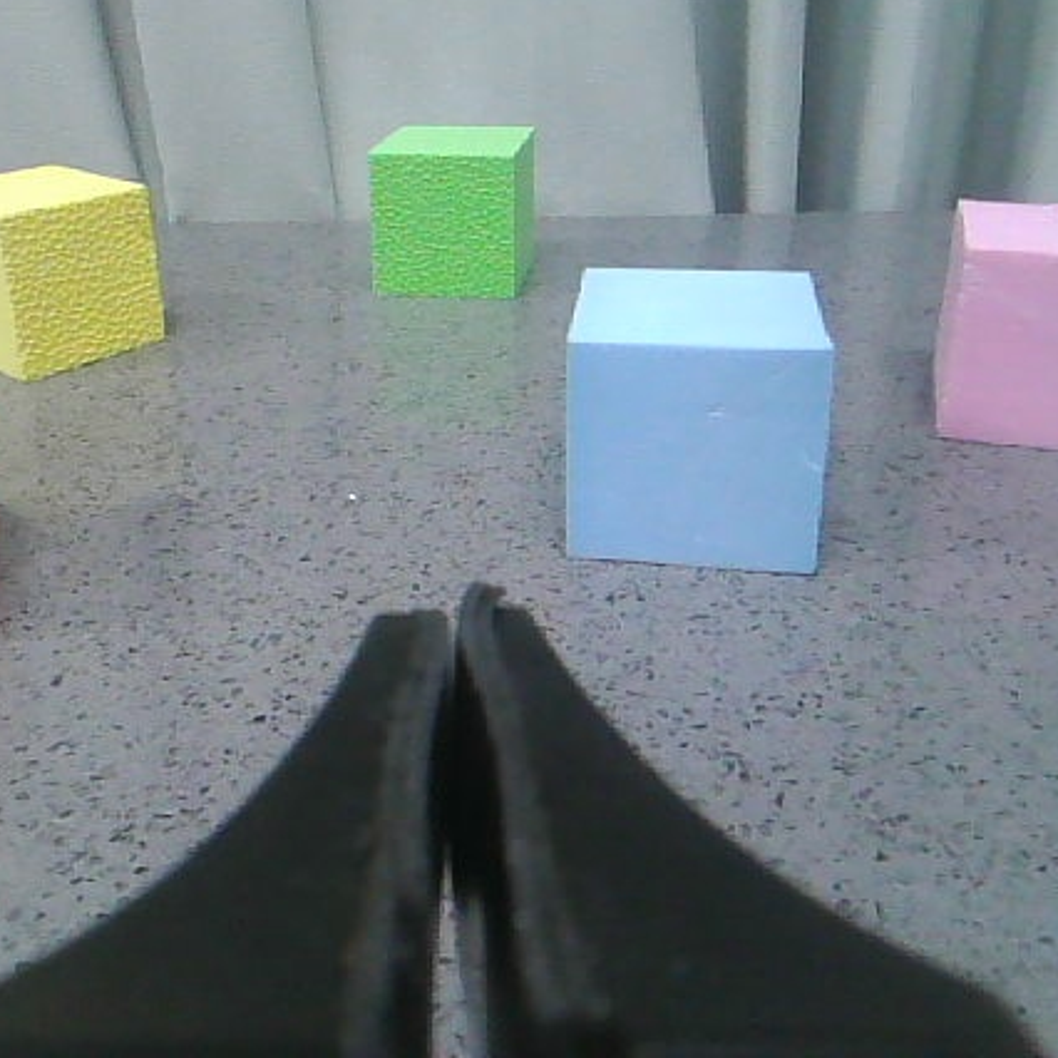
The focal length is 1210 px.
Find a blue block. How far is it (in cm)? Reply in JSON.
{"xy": [699, 368], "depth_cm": 28.6}
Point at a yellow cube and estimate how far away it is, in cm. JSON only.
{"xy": [40, 262], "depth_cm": 42.6}
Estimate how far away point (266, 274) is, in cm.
55.4
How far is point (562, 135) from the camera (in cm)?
62.1
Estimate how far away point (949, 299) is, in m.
0.385
